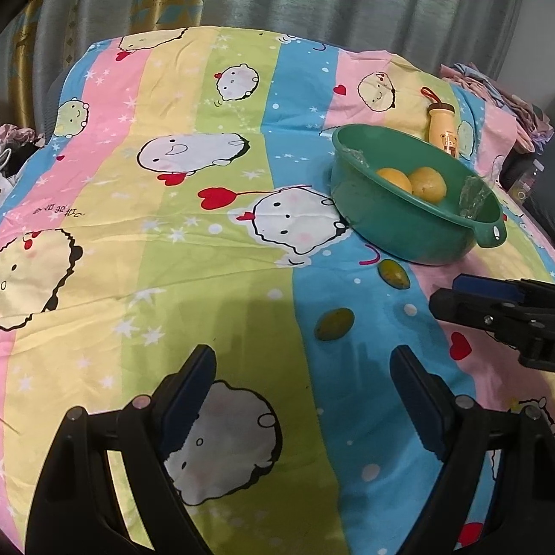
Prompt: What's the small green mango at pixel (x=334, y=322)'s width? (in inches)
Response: 0.8 in

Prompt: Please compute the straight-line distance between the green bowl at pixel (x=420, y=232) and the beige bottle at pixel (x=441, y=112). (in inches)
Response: 17.5 in

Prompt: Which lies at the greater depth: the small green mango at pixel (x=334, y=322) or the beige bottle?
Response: The beige bottle

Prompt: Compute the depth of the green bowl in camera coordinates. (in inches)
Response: 8.0 in

